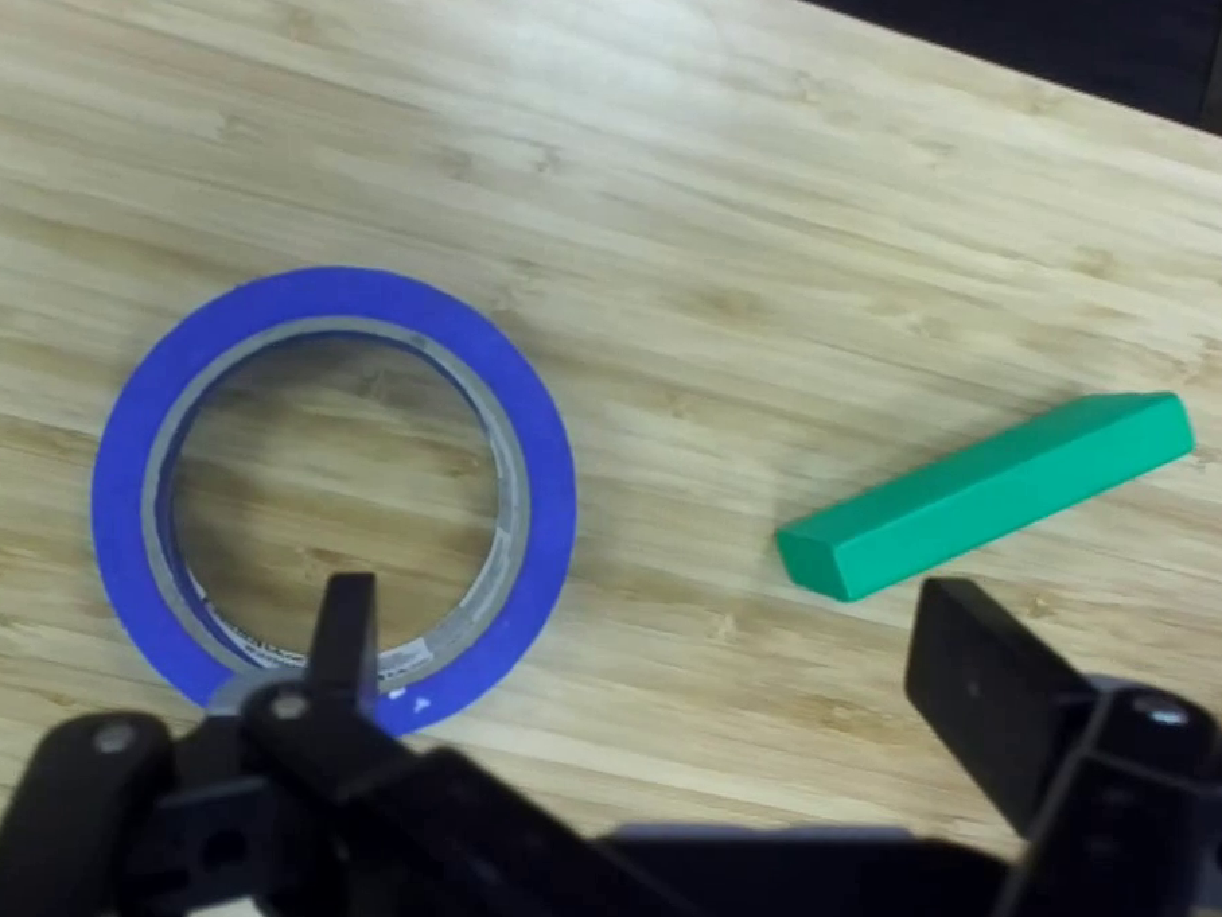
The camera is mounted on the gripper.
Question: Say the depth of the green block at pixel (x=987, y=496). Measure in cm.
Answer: 22.1 centimeters or so.

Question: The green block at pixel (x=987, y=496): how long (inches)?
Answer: About 3.8 inches.

